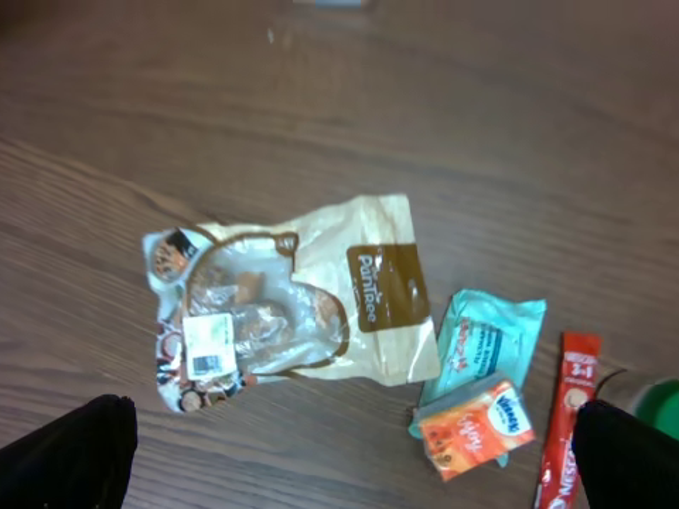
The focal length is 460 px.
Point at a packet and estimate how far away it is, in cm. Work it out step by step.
Location: (293, 297)
Opposite edges: (157, 318), (424, 285)
Span in pixels = √((424 − 157)² + (318 − 285)²) = 269 px
Actual span ≈ 21.7 cm
Depth = focal length × actual span / span in pixels = 460 × 21.7 / 269 = 37.1 cm
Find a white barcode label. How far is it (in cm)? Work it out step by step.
Location: (208, 330)
Opposite edges: (207, 316), (213, 377)
Span in pixels = √((213 − 207)² + (377 − 316)²) = 61 px
Actual span ≈ 4.7 cm
Depth = focal length × actual span / span in pixels = 460 × 4.7 / 61 = 35.4 cm
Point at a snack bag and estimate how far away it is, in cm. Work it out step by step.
Location: (476, 423)
Opposite edges: (426, 447), (519, 403)
Span in pixels = √((519 − 426)² + (447 − 403)²) = 103 px
Actual span ≈ 7.4 cm
Depth = focal length × actual span / span in pixels = 460 × 7.4 / 103 = 33.0 cm
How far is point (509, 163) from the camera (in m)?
0.401
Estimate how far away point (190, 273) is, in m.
0.368
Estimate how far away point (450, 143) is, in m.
0.405
